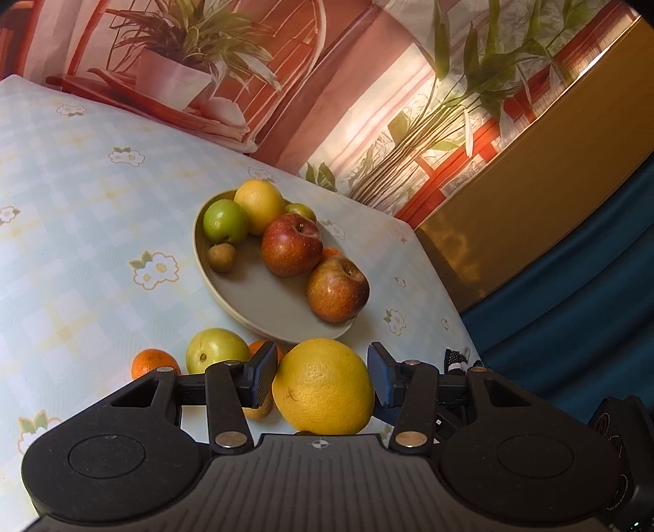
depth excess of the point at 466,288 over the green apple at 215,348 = 68 centimeters.
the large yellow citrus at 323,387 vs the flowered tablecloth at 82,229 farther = The flowered tablecloth.
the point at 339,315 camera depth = 30 centimeters.
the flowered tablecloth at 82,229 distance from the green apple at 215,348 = 17 centimeters.
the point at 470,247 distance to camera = 80 centimeters.
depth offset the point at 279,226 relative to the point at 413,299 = -20 centimeters.
